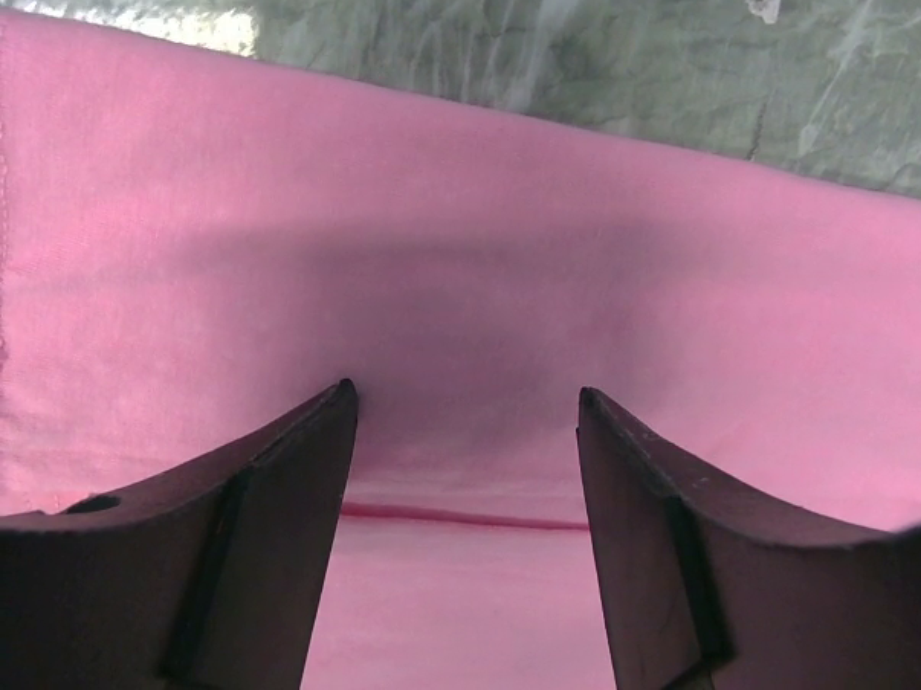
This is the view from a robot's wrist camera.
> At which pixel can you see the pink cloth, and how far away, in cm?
(489, 232), 14 cm
